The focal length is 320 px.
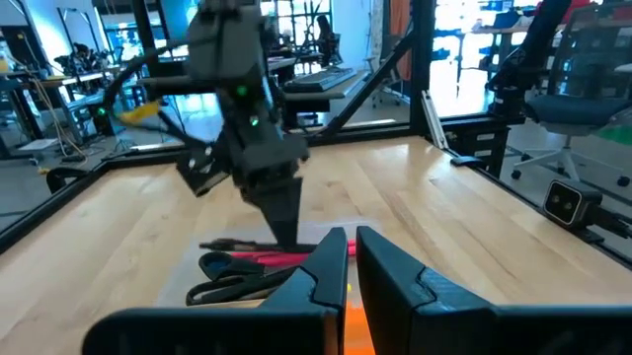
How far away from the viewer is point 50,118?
3.677 metres

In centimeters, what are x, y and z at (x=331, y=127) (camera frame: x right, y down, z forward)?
(3.0, -12.6, 75.9)

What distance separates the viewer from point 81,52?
12.861 ft

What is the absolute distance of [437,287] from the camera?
0.212 feet

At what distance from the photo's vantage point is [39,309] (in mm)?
326

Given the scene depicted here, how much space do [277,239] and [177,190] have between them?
0.345 metres

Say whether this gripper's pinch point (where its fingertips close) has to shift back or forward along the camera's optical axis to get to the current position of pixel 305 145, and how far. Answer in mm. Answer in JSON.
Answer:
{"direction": "forward", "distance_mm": 154}

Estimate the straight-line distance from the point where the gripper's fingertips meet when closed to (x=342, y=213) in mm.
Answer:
351

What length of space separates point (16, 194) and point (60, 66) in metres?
1.886

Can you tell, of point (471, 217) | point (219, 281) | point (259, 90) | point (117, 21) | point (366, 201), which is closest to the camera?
point (259, 90)

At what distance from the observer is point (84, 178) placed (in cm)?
63.1

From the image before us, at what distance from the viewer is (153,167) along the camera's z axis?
710mm

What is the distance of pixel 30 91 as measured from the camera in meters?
3.557

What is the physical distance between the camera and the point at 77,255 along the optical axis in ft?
1.343

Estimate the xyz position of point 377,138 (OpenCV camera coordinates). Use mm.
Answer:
(142, -102, 767)

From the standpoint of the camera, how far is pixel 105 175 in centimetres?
68.6

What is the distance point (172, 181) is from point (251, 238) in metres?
0.291

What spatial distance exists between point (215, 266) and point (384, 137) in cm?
54.6

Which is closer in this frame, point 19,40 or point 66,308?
point 66,308

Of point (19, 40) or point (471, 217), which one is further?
point (19, 40)

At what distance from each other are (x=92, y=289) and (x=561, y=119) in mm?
2386

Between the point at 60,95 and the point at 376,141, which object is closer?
the point at 376,141

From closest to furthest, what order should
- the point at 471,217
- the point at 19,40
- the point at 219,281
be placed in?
the point at 219,281, the point at 471,217, the point at 19,40

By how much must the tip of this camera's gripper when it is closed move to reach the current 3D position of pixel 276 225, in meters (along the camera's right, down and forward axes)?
(-0.051, 0.024, 0.198)

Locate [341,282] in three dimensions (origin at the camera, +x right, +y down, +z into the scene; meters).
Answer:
(0.005, 0.022, 0.068)

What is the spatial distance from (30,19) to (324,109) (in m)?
4.470

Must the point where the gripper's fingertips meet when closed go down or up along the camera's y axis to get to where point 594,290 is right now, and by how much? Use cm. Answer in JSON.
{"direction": "down", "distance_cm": 8.2}
